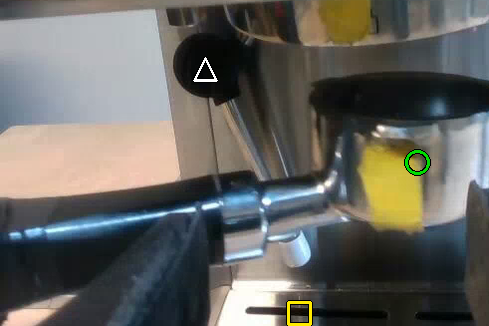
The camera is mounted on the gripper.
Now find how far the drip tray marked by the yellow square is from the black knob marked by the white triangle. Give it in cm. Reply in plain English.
In the real scene, the black knob marked by the white triangle and the drip tray marked by the yellow square are separated by 12.5 cm, point to point.
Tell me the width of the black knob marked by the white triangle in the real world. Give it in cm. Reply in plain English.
Side to side, the width of the black knob marked by the white triangle is about 2.7 cm.
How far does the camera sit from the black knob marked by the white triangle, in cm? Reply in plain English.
Along the camera's viewing axis, the black knob marked by the white triangle is 24.8 cm out.
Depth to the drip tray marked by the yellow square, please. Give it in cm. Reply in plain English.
From the viewpoint of this photo, the drip tray marked by the yellow square is 28.9 cm away.
